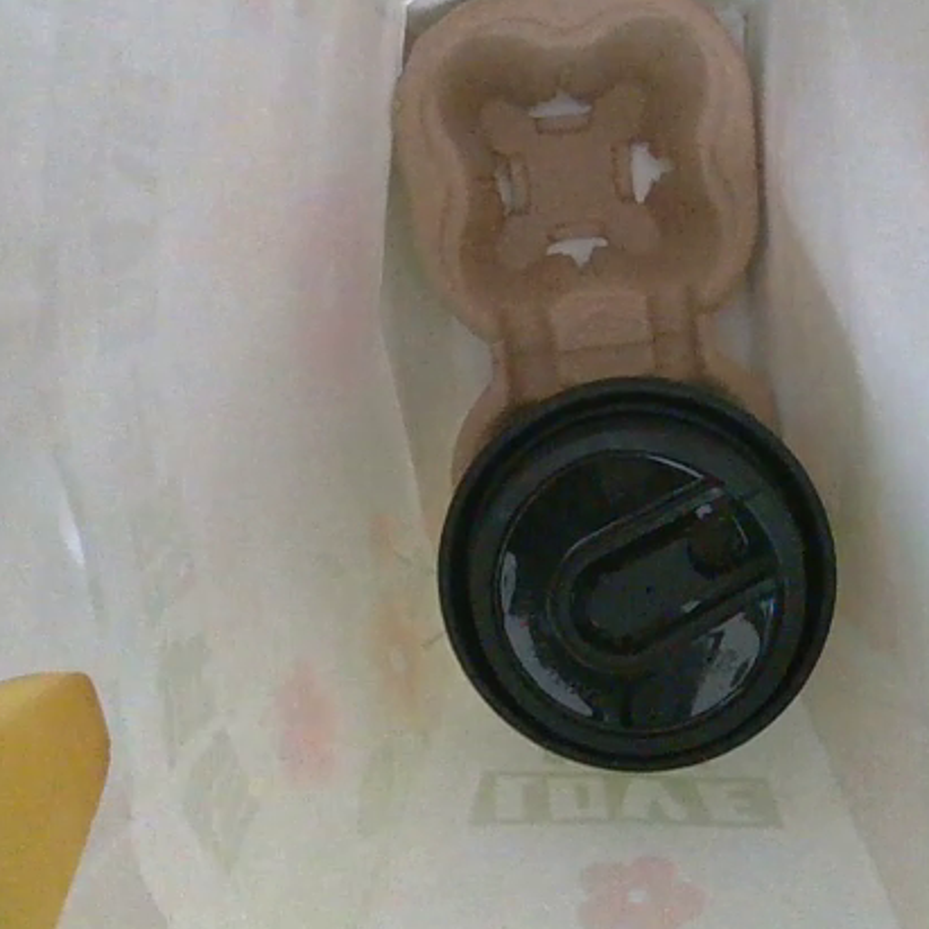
To place the takeout coffee at the cup carrier, would a person move it down or up in the picture? Format: JSON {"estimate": "up"}
Is the takeout coffee over 0.04 metres across? Format: JSON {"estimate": true}
Does the cup carrier have to move farther from or closer to the camera to get to the takeout coffee? Format: JSON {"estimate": "closer"}
